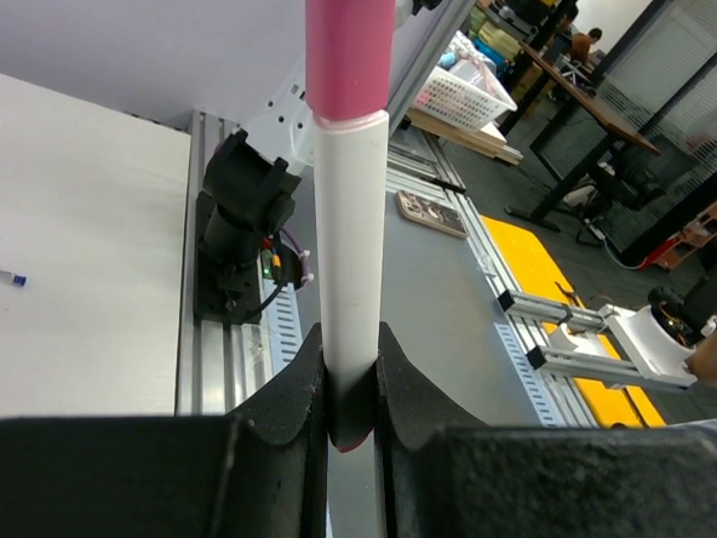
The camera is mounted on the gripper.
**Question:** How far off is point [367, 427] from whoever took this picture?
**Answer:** 11.8 cm, roughly.

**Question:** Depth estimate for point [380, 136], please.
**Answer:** I'd estimate 8.1 cm.

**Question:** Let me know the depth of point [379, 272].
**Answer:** It's about 9.8 cm away.

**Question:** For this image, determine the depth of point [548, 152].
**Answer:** 446.1 cm or so.

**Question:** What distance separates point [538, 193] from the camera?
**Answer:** Somewhere near 420.6 cm.

